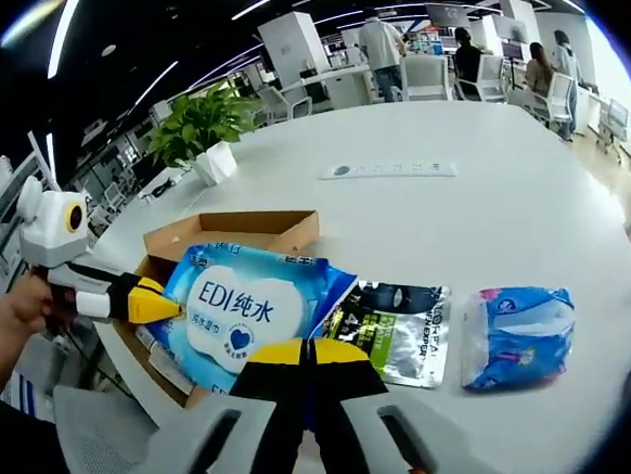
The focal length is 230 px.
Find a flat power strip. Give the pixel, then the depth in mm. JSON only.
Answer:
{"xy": [388, 170], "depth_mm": 450}

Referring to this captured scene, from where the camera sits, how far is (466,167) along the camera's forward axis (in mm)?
380

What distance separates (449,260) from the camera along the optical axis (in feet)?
0.86

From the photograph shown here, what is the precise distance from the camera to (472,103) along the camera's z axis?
0.63 metres

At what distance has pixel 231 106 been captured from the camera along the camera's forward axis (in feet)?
2.03

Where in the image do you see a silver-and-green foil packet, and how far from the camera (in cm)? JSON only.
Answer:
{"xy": [399, 331], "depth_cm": 22.3}

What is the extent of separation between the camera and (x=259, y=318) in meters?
0.14

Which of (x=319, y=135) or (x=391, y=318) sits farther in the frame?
(x=319, y=135)

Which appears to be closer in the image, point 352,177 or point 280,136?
point 352,177

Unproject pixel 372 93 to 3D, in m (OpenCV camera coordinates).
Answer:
(0.913, -2.251, 3.016)

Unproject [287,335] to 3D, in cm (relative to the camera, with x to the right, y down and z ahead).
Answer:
(-1.6, 6.0, 12.9)

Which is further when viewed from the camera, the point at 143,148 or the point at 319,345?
the point at 143,148

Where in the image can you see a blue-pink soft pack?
(518,334)

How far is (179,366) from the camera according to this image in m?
0.14

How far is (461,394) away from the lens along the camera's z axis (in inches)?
5.92

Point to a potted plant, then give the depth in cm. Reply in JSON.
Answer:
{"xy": [204, 123], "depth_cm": 58.3}

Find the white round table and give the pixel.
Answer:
(524, 219)

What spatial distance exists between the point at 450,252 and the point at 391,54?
2567mm

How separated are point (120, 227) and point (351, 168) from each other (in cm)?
126.9

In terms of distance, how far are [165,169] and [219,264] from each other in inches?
72.12

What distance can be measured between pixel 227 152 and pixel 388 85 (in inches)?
90.00

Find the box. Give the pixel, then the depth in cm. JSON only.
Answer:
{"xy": [231, 229], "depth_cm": 44.0}

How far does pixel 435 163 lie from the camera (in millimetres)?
421
